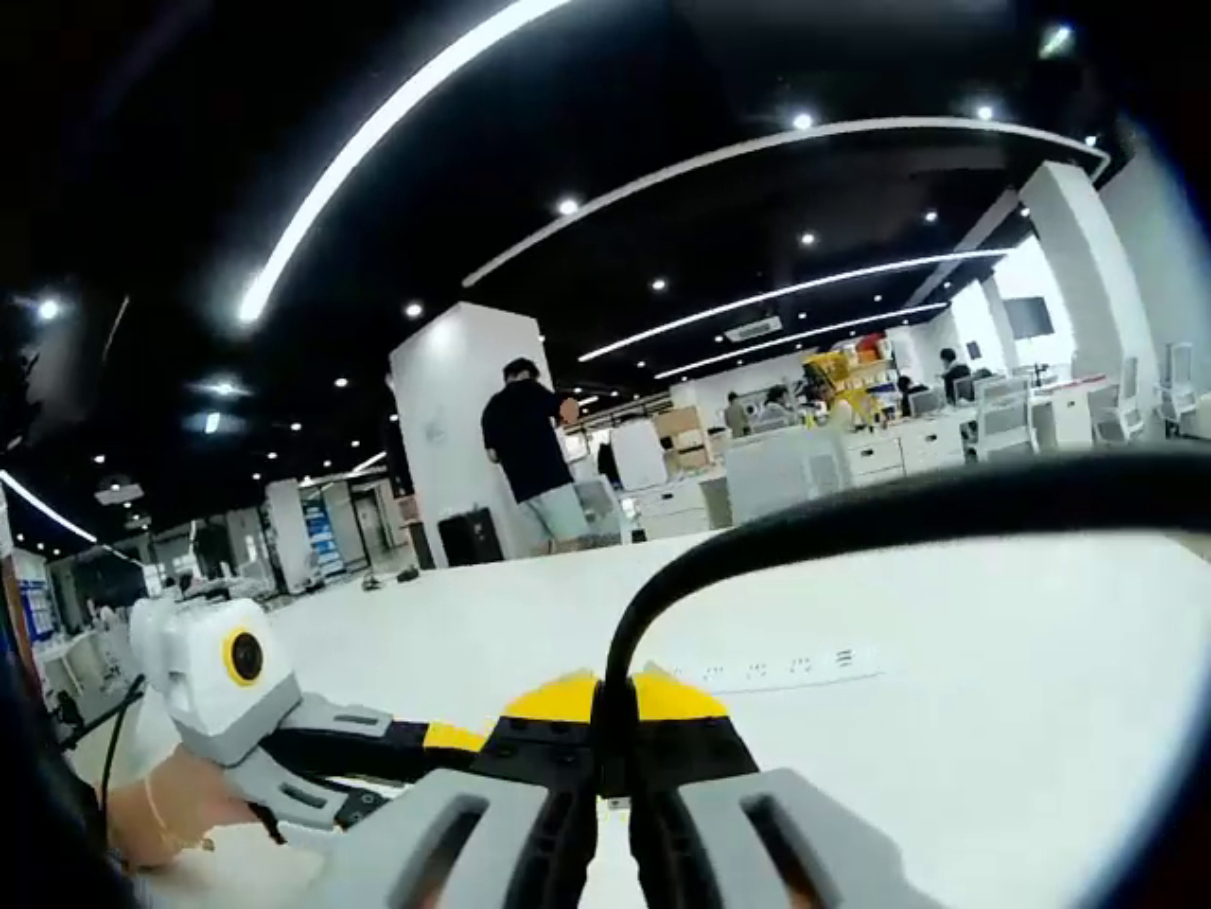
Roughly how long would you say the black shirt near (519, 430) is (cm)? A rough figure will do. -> 71 centimeters
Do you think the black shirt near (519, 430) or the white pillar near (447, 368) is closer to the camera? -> The black shirt
